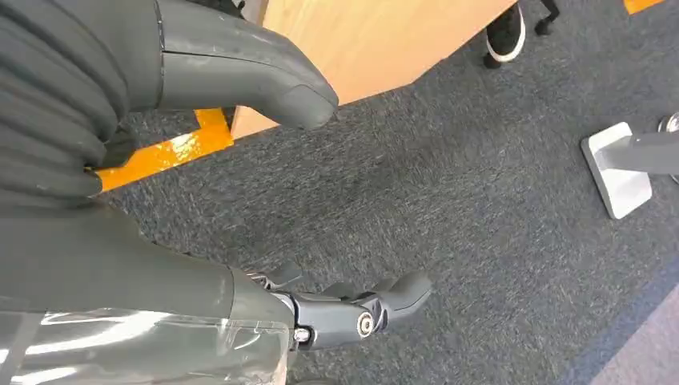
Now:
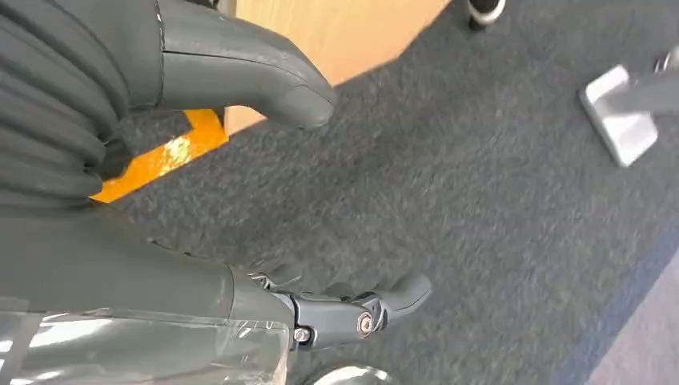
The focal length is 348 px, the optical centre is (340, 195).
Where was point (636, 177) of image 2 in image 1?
[626, 232]
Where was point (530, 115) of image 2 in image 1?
[532, 157]
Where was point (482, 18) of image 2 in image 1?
[498, 56]
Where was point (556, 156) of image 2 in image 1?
[551, 201]
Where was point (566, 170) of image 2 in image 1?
[559, 216]
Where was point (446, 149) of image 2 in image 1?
[445, 180]
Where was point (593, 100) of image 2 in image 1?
[594, 151]
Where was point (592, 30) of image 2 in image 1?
[603, 82]
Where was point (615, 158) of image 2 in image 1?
[608, 210]
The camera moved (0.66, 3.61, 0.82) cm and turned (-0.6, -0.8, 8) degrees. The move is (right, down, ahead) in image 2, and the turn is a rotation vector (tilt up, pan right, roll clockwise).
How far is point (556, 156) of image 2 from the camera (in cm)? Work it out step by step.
Same point in image 1: (551, 201)
Lens distortion: small
Without the rotation = (551, 201) rotated by (0.6, 0.8, -8) degrees = (556, 167)
Shift in y = 167 − 156 = 11 px
Pixels from centre = 167 − 195 = -28 px
Depth = (focal length × move down − pixels from centre × move ahead) ÷ shift = (348 × 3.61 − (-28) × 0.82) ÷ 11 = (1256.28 − (-22.96)) ÷ 11 = 1279.24 ÷ 11 = 116.3 cm
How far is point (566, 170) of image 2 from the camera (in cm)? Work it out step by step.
Same point in image 1: (559, 216)
Lens distortion: small
Without the rotation = (559, 216) rotated by (0.6, 0.8, -8) degrees = (566, 181)
Shift in y = 181 − 170 = 11 px
Pixels from centre = 181 − 195 = -14 px
Depth = (focal length × move down − pixels from centre × move ahead) ÷ shift = (348 × 3.61 − (-14) × 0.82) ÷ 11 = (1256.28 − (-11.48)) ÷ 11 = 1267.76 ÷ 11 = 115.3 cm
